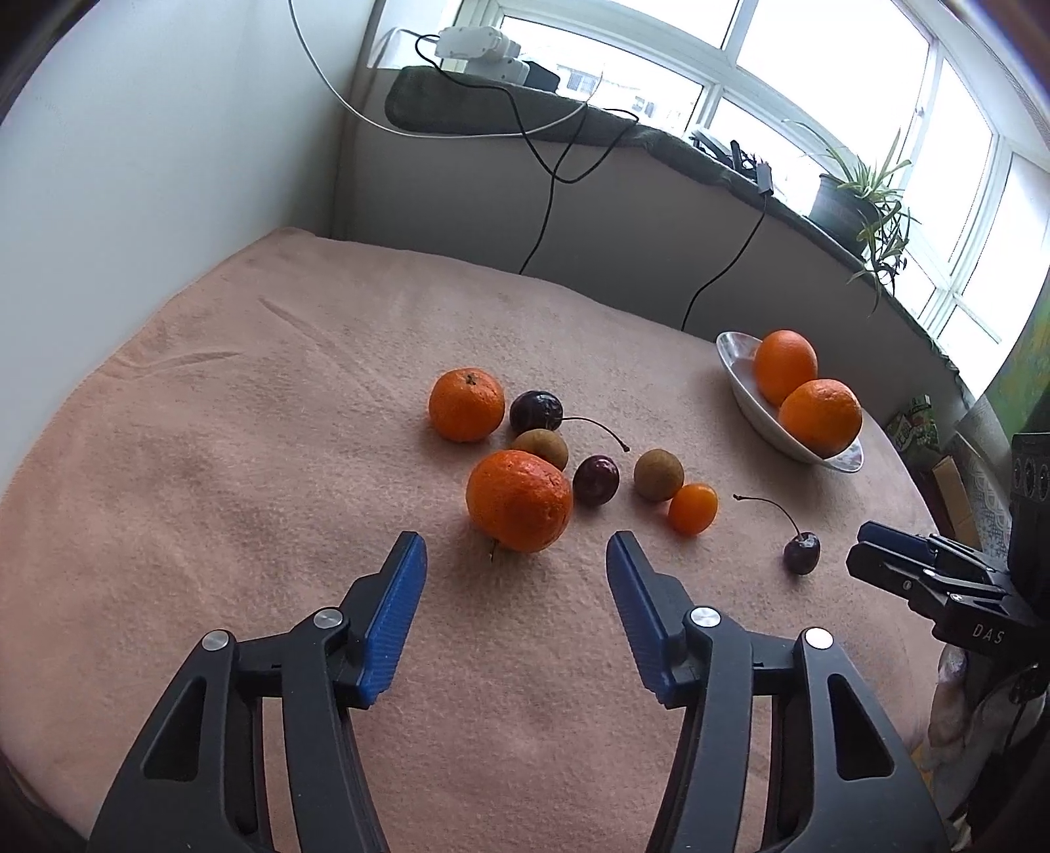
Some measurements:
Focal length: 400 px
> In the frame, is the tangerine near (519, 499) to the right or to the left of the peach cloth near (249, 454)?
Right
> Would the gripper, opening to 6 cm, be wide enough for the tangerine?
Yes
